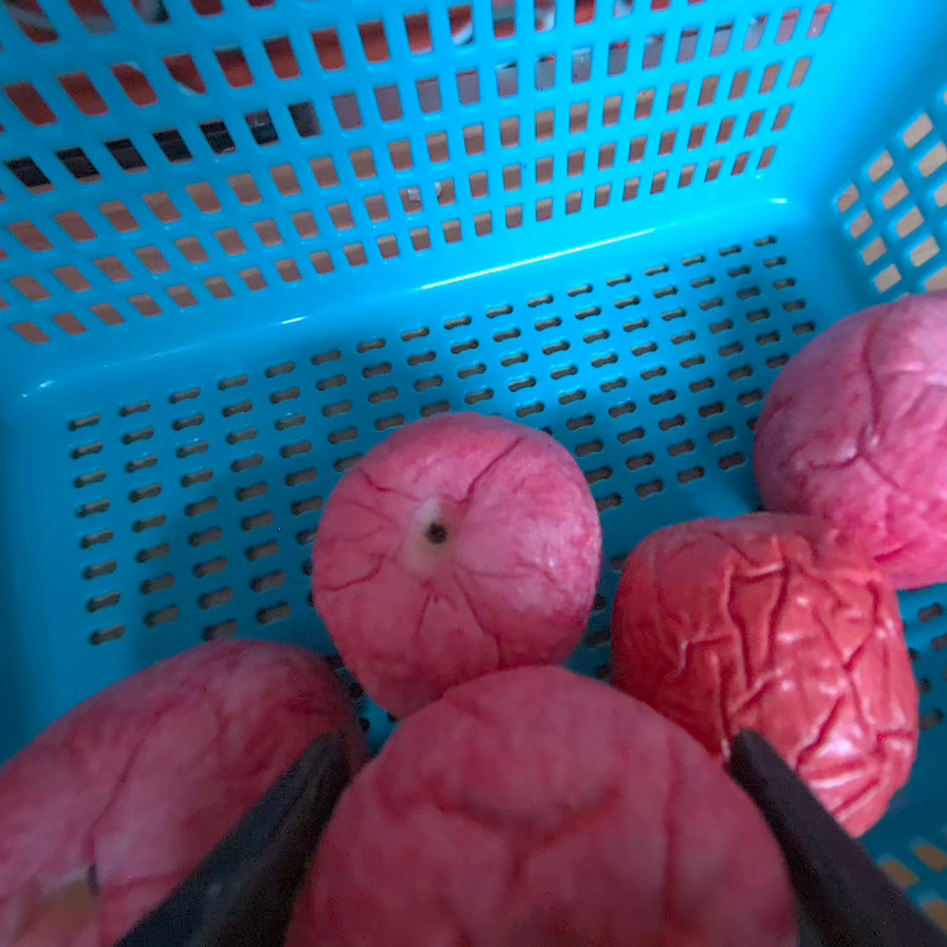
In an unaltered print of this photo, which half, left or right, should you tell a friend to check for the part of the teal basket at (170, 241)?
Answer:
left
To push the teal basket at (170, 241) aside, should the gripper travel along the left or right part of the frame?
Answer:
left
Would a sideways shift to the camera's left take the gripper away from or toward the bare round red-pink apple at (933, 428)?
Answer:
away from
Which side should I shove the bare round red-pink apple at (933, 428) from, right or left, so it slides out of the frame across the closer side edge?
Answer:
left
